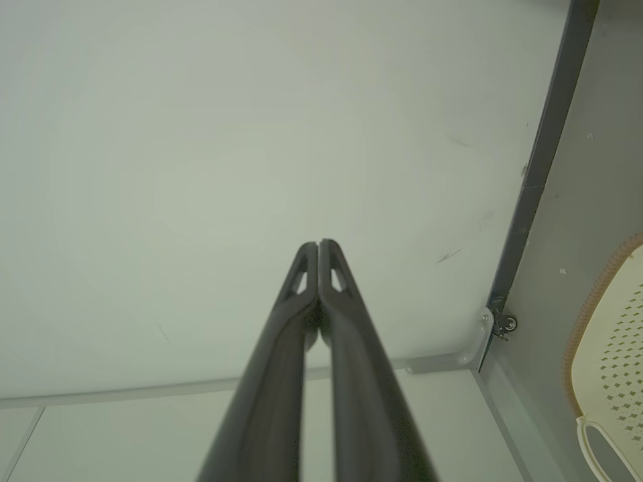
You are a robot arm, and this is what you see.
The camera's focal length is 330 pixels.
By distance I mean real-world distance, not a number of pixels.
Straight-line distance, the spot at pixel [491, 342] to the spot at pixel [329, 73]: 79.8 cm.
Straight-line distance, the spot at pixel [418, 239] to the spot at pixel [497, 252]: 19.0 cm.
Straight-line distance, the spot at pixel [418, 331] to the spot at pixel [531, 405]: 28.9 cm.
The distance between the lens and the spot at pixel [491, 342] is 90.7 cm.
